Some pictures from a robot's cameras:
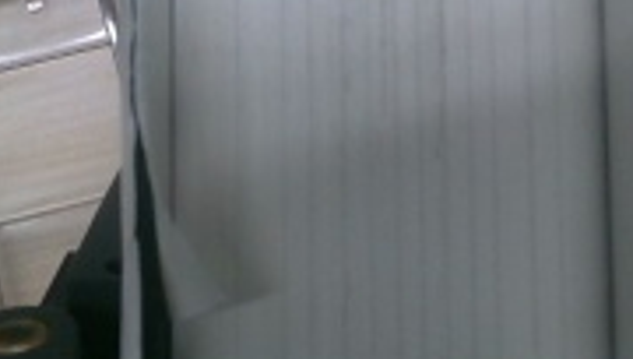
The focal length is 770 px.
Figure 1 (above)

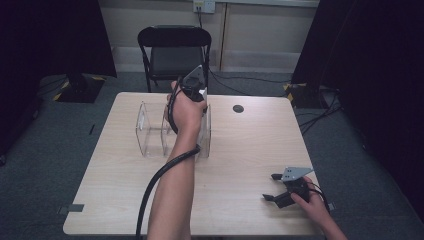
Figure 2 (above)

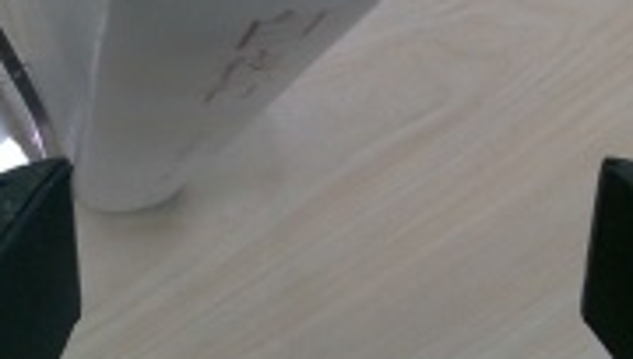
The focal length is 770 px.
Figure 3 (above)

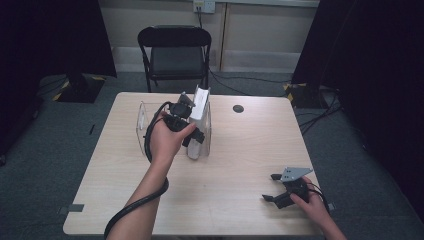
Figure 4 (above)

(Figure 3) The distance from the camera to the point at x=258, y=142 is 27.1 cm.
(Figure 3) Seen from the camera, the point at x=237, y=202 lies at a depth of 26.6 cm.
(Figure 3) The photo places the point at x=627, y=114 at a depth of 31.9 cm.
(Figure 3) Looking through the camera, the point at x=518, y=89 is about 30.5 cm away.
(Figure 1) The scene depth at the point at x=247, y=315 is 6.8 cm.
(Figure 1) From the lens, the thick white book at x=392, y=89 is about 6.9 cm away.
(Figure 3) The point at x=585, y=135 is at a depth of 31.1 cm.
